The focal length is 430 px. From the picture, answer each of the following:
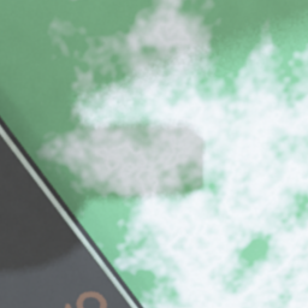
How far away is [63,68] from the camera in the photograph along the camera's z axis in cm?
12.2

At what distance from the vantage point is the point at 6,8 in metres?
0.114

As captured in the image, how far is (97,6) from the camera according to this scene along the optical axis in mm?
118

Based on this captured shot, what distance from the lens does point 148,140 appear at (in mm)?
134

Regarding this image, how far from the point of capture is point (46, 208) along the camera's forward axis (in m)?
0.121

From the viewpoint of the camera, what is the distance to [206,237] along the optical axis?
148 millimetres
